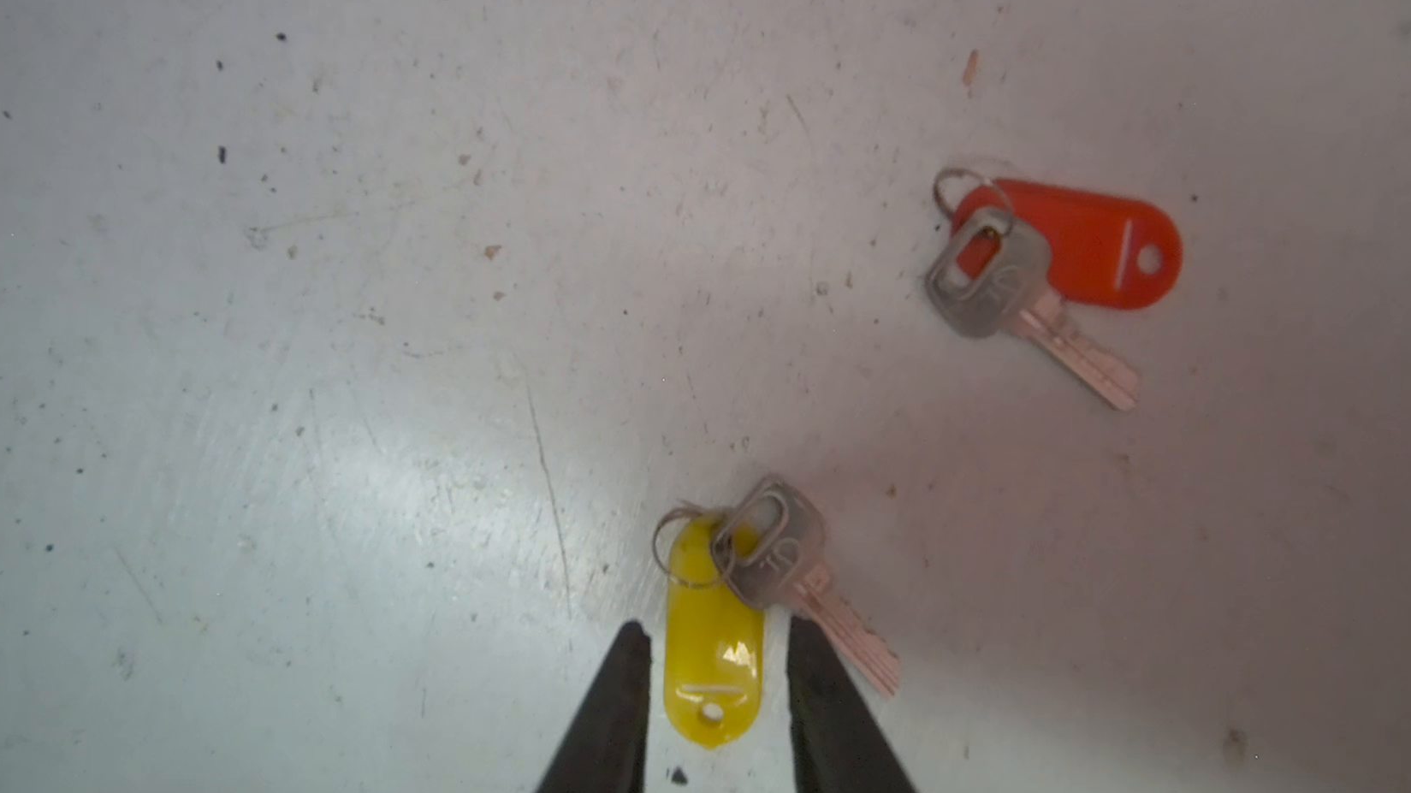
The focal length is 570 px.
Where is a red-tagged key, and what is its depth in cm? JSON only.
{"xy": [1117, 245], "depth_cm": 12.4}
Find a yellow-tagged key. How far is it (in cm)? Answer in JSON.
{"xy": [712, 636], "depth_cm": 12.9}
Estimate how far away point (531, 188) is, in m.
0.131
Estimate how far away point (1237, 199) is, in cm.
12.5
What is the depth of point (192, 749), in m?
0.137
